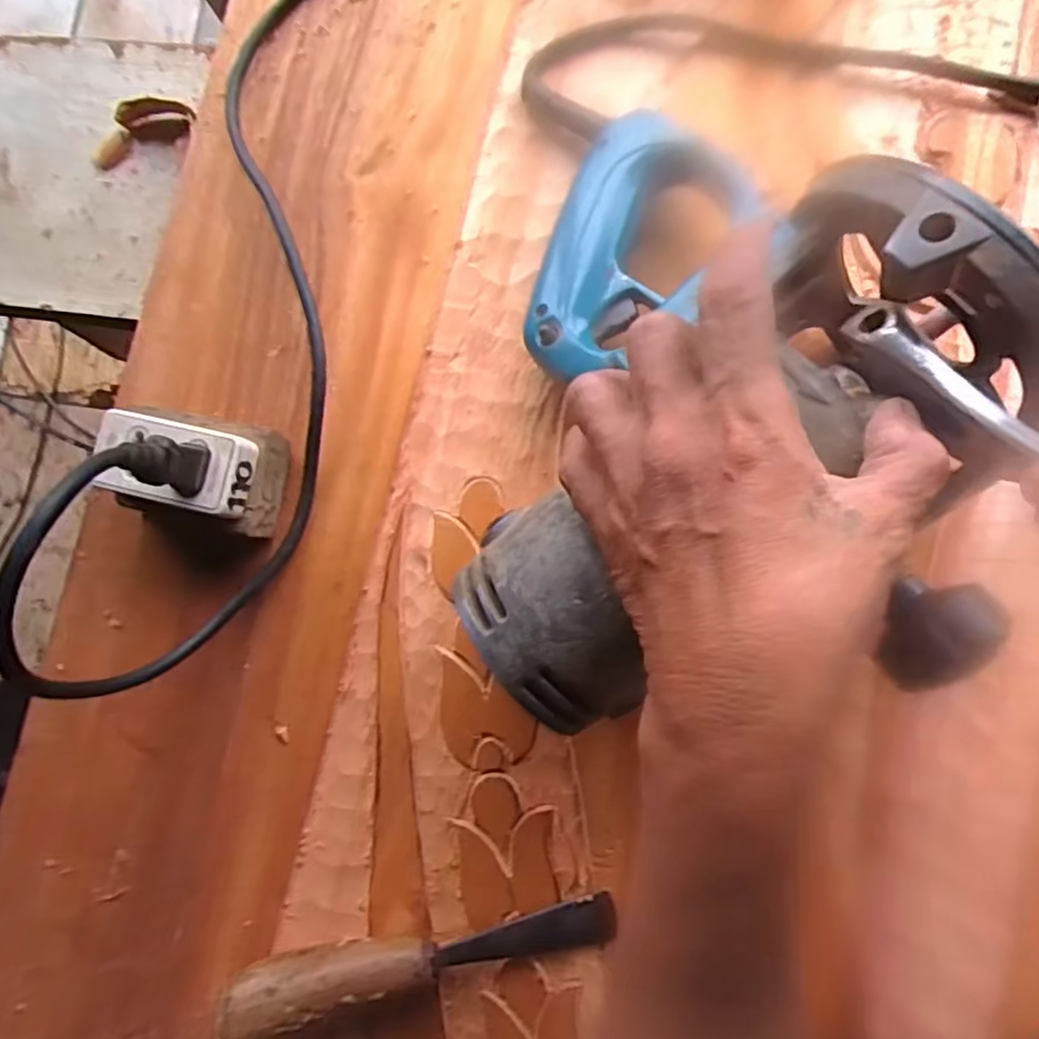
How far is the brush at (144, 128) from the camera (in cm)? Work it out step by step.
Edges: (93, 160), (196, 115)
Physical size across the view ≈ 7.5 cm
Size in pixels = sqrt((196 - 93)^2 + (160 - 115)^2) = 112 px
Focal length ≈ 660 px
Distance = focal length * physical size / size in pixels = 660 * 7.5 / 112 = 44.2 cm
